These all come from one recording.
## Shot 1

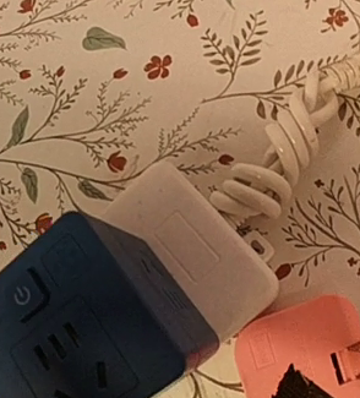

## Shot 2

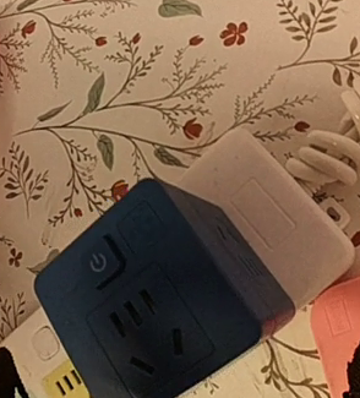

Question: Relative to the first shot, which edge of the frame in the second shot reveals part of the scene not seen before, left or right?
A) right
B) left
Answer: B) left

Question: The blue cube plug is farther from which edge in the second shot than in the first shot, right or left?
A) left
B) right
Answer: A) left

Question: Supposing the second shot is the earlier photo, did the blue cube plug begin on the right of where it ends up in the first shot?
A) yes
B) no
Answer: A) yes

